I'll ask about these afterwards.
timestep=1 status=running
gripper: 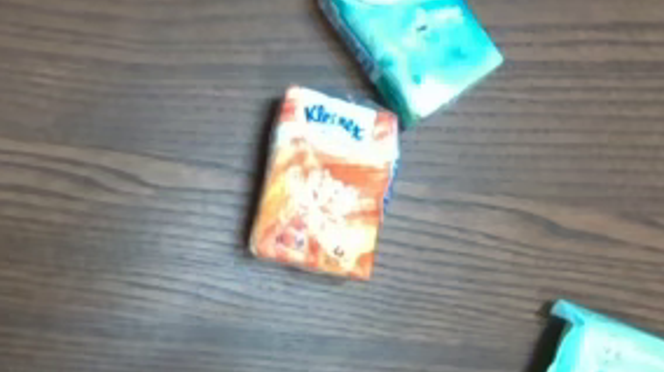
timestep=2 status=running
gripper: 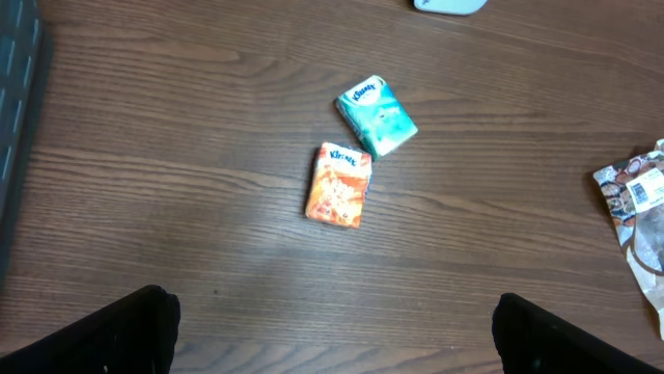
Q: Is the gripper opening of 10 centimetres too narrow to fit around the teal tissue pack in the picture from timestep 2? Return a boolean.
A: false
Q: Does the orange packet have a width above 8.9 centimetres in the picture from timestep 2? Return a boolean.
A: false
